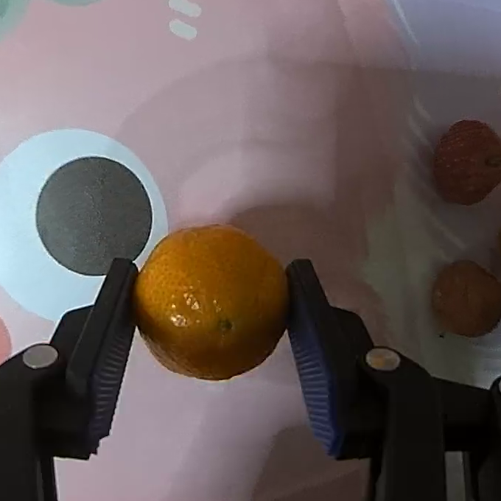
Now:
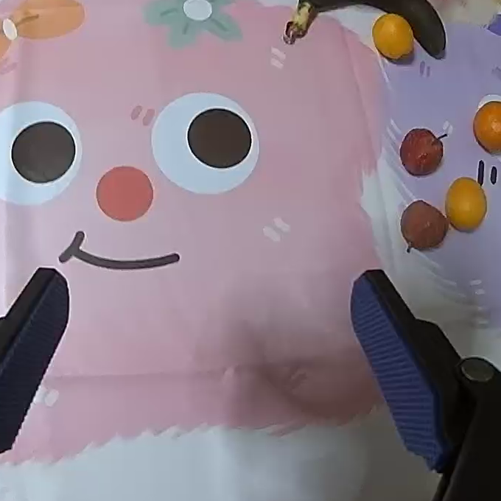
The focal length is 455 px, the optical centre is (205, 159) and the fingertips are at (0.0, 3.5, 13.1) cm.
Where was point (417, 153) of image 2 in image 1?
[465, 169]
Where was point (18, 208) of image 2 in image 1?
out of view
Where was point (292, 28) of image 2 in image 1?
out of view
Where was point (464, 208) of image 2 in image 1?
out of view
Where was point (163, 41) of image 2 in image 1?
out of view
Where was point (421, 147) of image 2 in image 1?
[472, 158]
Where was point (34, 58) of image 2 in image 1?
out of view
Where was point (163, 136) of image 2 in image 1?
out of view
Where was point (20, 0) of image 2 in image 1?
out of view
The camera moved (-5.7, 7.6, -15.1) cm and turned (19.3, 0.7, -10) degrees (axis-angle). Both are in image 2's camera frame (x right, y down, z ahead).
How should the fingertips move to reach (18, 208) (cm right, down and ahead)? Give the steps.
Same point in image 1: out of view, so can't triangulate
Depth by eye ≈ 25.5 cm
Right of the camera ≈ -11.1 cm
Down from the camera ≈ 2.9 cm
Offset = (right, down, depth) − fingertips = (-11.1, 2.9, 25.5) − (0.0, 3.5, 13.1) = (-11.1, -0.6, 12.4) cm
Between the fingers? no
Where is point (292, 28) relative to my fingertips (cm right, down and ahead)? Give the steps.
Same point in image 1: out of view, so can't triangulate
Depth by eye ≈ 31.8 cm
Right of the camera ≈ 6.3 cm
Down from the camera ≈ -9.6 cm
Offset = (right, down, depth) − fingertips = (6.3, -9.6, 31.8) − (0.0, 3.5, 13.1) = (6.3, -13.1, 18.7) cm
Between the fingers? no
